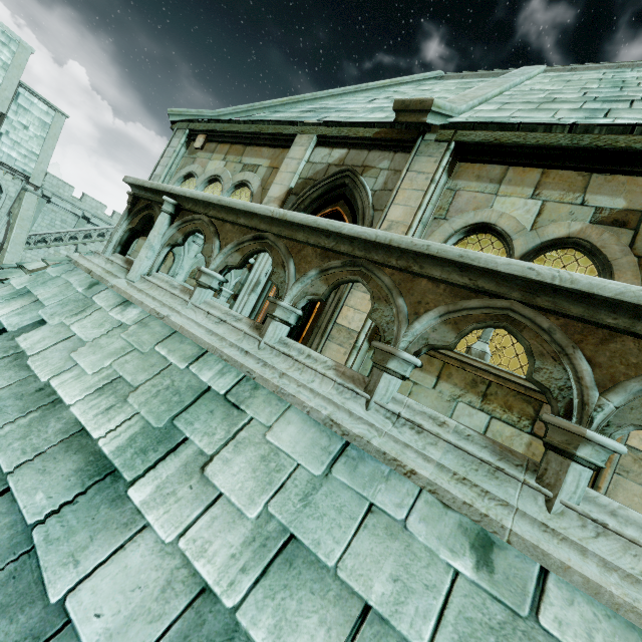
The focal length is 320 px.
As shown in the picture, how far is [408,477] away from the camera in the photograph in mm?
1624

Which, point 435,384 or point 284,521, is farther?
point 435,384

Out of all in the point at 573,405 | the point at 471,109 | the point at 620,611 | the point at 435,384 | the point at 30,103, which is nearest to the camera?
the point at 620,611

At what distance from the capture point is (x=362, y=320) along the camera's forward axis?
182 inches

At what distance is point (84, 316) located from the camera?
9.96 feet

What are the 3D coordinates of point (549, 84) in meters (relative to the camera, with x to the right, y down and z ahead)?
(4.99, -5.17, 7.02)

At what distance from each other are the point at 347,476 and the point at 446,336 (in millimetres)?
998

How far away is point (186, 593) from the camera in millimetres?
1346

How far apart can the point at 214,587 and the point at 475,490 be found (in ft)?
4.12

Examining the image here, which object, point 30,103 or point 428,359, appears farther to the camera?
point 30,103

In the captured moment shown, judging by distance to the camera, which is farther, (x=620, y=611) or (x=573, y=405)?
(x=573, y=405)

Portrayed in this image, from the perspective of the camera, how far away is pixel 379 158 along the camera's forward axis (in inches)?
211

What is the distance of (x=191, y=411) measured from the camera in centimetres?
207

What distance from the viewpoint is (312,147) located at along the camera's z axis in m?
6.15

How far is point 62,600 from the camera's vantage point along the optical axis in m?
1.34

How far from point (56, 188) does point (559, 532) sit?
138 feet

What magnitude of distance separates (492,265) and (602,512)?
4.17 ft

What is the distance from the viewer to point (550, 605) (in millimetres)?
1215

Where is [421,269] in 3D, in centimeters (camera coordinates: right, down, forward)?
(66, -34, 211)

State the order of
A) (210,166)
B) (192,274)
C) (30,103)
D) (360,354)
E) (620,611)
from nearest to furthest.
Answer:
1. (620,611)
2. (360,354)
3. (192,274)
4. (210,166)
5. (30,103)

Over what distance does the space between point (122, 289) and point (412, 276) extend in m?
2.87

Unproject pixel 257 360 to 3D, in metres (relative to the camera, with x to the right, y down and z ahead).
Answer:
(-0.47, 0.29, 2.37)

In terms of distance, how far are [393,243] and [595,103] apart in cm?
560
